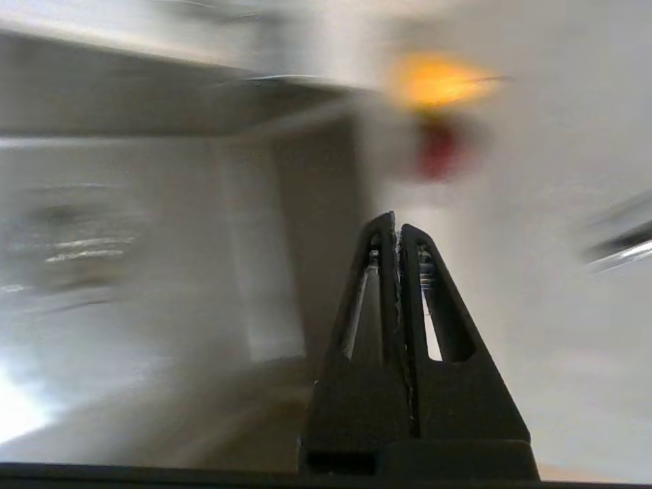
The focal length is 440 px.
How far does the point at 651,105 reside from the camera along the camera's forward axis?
0.49 m

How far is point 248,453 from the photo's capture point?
0.54 metres

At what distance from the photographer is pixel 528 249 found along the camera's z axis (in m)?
0.59

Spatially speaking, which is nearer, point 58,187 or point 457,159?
point 58,187

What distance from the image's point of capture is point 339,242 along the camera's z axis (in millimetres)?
574

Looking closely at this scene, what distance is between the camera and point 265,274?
632 mm

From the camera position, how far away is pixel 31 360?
1.361 ft

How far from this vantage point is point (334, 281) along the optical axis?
588 mm

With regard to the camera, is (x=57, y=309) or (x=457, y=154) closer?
(x=57, y=309)

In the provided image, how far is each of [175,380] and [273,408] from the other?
0.16 meters

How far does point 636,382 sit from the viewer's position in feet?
1.75

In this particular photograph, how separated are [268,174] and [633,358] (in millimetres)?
532

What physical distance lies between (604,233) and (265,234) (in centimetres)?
44.5

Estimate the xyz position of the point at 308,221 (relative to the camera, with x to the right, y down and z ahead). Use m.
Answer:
(-0.022, -0.030, 0.591)

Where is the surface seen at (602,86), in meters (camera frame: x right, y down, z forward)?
(0.336, -0.192, 0.516)

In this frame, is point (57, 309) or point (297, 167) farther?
point (297, 167)

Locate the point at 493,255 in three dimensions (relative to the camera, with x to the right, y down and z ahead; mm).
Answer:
(240, 16, 618)

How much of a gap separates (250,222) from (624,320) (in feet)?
1.67

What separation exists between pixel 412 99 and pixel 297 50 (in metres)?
0.17

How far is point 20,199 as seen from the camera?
413 mm

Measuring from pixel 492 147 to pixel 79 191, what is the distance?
50.5cm
